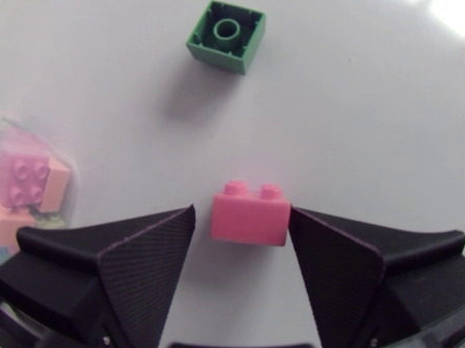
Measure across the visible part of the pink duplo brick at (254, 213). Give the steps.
Physical size ~ 3.1 cm
Edges: (212, 209), (289, 217)
Size in pixels = sqrt((289 - 212)**2 + (217 - 209)**2) = 77 px
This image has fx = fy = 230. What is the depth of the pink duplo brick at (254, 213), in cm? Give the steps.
Depth = focal length * physical size / size in pixels = 230 * 3.1 / 77 = 9.3 cm
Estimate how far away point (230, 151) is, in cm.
12.5
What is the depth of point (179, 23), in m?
0.13
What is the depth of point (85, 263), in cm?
3.7
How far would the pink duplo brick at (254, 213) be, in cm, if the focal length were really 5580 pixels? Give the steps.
Depth = focal length * physical size / size in pixels = 5580 * 3.1 / 77 = 224.6 cm
